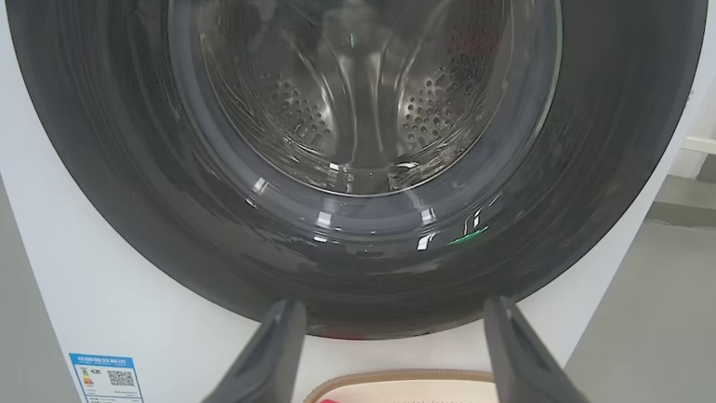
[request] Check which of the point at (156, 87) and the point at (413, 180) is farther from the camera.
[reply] point at (413, 180)
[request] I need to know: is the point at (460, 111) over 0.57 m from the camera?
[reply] nope
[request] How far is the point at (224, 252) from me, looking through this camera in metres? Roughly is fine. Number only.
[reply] 0.42
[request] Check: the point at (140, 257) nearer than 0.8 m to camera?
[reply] yep
